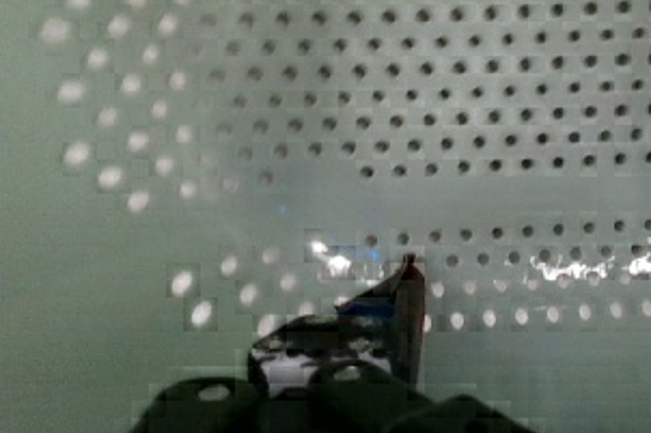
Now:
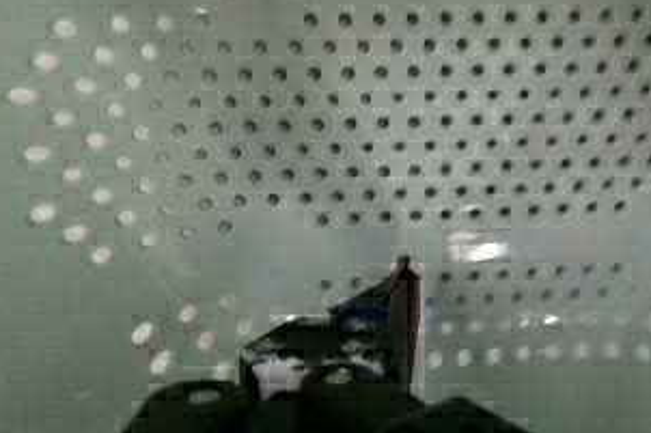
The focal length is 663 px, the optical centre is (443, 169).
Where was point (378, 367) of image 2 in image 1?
on the gripper
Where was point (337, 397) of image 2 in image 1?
on the gripper
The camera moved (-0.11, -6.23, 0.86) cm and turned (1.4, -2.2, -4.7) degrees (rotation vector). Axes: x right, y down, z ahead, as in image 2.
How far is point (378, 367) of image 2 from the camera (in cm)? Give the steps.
Same point in image 1: it moves with the camera, so can't triangulate
Depth by eye ≈ 10.9 cm
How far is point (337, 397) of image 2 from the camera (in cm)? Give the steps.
Same point in image 1: it moves with the camera, so can't triangulate
Depth by eye ≈ 9.7 cm
